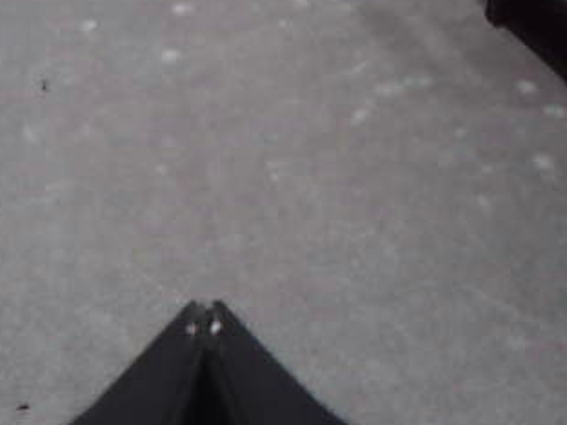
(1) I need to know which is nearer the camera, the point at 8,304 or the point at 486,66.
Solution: The point at 8,304.
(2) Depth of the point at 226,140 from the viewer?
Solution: 40.4 cm.
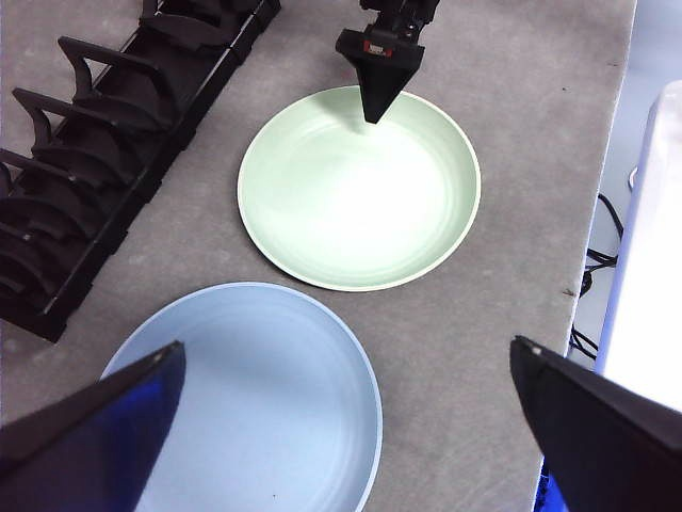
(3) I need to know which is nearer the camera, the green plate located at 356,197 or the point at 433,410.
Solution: The point at 433,410.
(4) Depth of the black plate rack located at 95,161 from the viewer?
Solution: 42.0 cm.
